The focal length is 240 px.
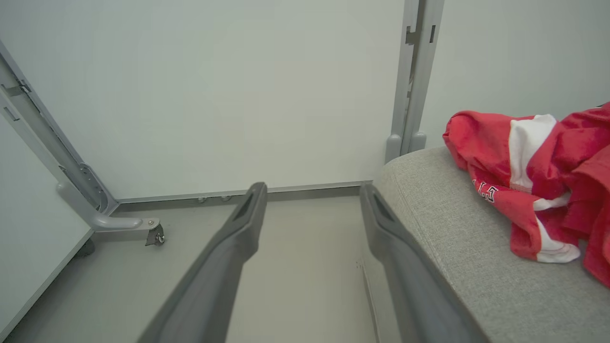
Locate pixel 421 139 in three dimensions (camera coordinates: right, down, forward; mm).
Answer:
(343, -143, 695)

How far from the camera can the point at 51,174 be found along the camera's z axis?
0.641 m

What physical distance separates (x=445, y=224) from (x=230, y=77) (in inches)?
23.13

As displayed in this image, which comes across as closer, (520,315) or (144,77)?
(520,315)

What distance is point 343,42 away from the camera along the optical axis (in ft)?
1.819

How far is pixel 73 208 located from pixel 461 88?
3.877 ft

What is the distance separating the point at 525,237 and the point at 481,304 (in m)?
0.079

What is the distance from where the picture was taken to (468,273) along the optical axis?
0.229m

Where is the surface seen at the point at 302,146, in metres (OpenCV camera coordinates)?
(-0.010, -0.128, 0.727)

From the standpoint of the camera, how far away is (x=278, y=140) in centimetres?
71.6

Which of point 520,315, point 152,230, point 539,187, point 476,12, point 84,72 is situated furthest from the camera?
point 152,230

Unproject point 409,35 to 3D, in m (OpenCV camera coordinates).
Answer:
(0.245, -0.360, 0.544)

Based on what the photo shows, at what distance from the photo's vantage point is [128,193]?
2.830 ft

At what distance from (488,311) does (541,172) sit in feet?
0.481

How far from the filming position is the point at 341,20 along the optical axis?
0.527 m

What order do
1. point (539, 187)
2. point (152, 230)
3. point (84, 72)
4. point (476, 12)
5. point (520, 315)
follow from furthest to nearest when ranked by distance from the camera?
1. point (152, 230)
2. point (84, 72)
3. point (476, 12)
4. point (539, 187)
5. point (520, 315)

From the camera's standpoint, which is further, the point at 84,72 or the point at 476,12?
the point at 84,72

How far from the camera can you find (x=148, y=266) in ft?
2.389

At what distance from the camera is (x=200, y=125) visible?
69.0 cm

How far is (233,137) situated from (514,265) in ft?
2.258

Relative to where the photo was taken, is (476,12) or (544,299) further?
(476,12)

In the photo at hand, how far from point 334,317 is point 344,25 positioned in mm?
676

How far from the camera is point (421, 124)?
0.677m
